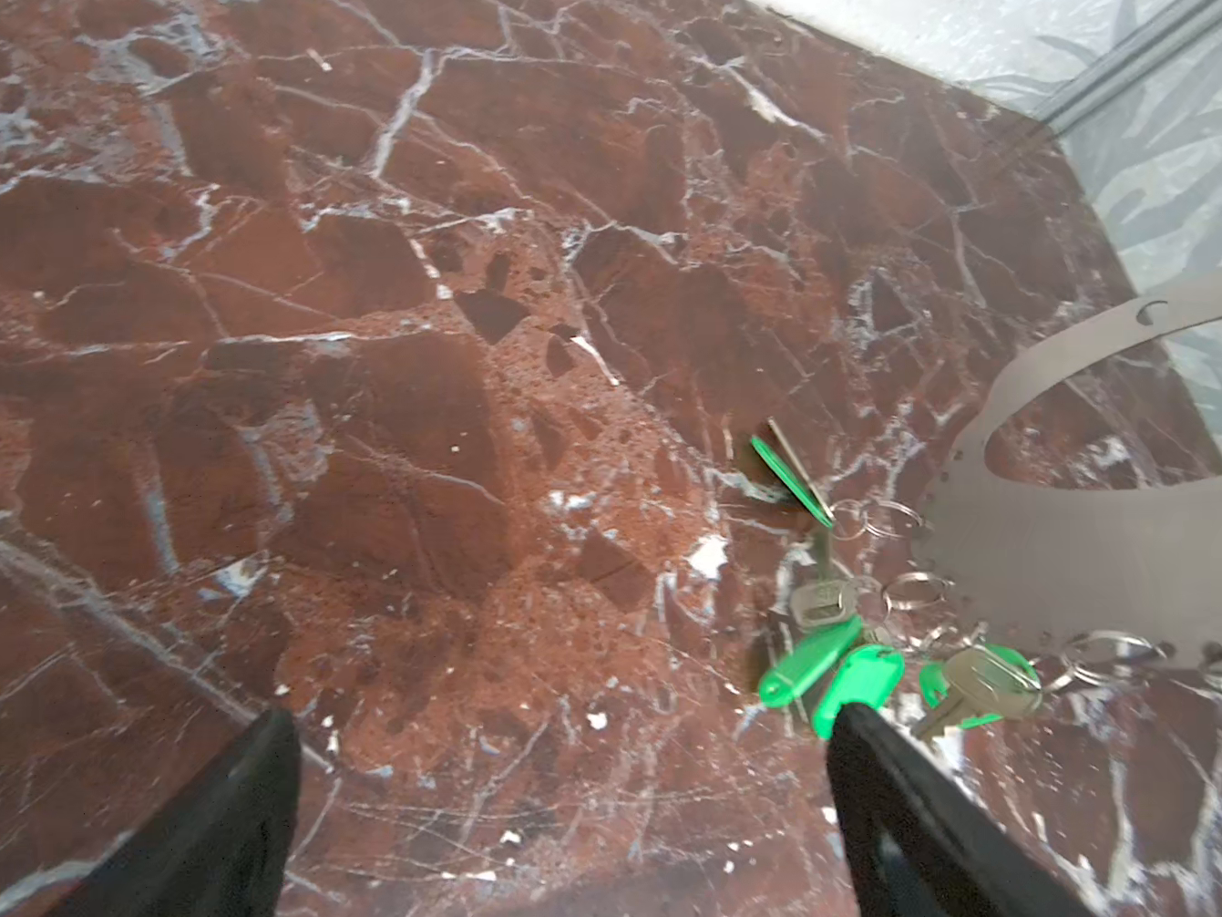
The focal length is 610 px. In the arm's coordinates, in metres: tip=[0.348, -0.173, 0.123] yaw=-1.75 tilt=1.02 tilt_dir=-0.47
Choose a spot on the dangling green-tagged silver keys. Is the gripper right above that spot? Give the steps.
Dangling green-tagged silver keys: at (859, 672)
Going straight down, the gripper lands at: (400, 747)
Error right in the image: about 0.178 m
Error up in the image: about 0.024 m
Image right, in the arm's axes = (cos(yaw), sin(yaw)) = (cos(-1.75), sin(-1.75)) = (-0.178, -0.984)
Image up, in the arm's axes = (-sin(yaw), cos(yaw)) = (0.984, -0.178)
Move = error right * image right + error up * image up = 0.178 * (-0.178, -0.984) + 0.024 * (0.984, -0.178) = (-0.008, -0.179) m
Target = tip + move = (0.348, -0.173) + (-0.008, -0.179) = (0.340, -0.352) m
Distance to move = sqrt((-0.008)^2 + (-0.179)^2) = 0.179 m
Lined up (within 0.02 m)? 0.179 >= 0.02, so no
